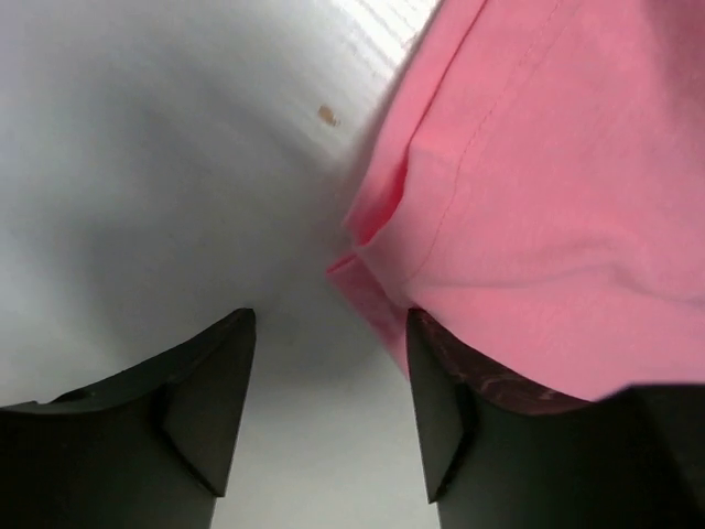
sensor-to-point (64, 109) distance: 112 mm
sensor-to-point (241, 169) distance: 125 mm
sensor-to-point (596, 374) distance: 180 mm
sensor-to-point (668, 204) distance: 143 mm
